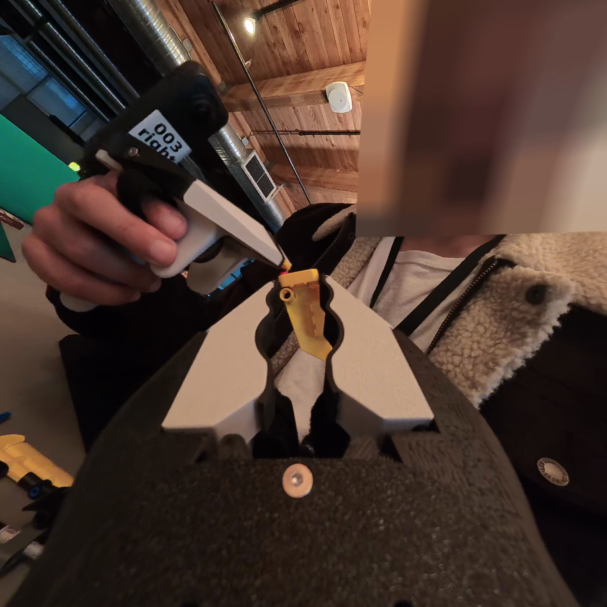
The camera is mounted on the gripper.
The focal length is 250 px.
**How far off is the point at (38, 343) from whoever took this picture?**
30.2 centimetres

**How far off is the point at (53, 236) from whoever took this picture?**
15.4 centimetres

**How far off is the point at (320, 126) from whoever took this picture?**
332.2 centimetres

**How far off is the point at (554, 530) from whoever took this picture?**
14.8 centimetres

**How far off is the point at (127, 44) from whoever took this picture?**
344.6 centimetres

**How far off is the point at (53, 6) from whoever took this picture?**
329.6 centimetres

